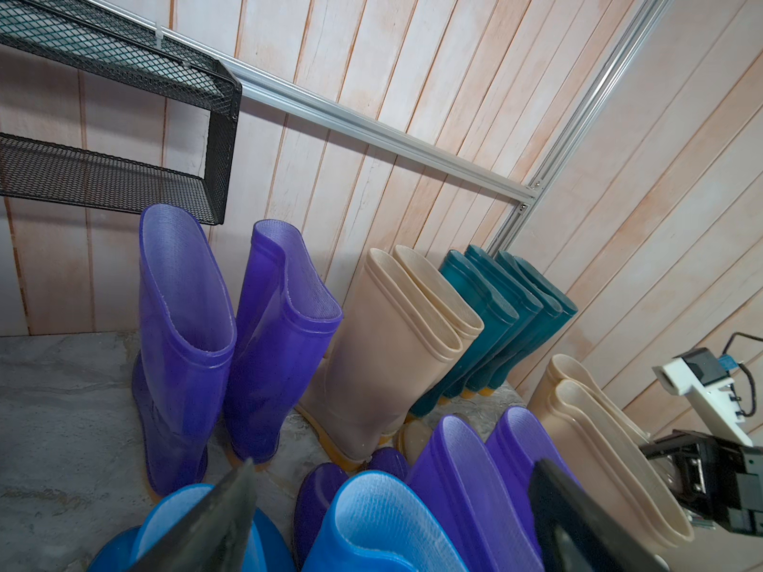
The separation between the fingertips and the purple rain boot at pixel column 291, row 314 measures 190 millimeters.
Relative to the jaws, the side-to-side position of the beige boot at pixel column 396, row 340 is 4 millimeters to the right.
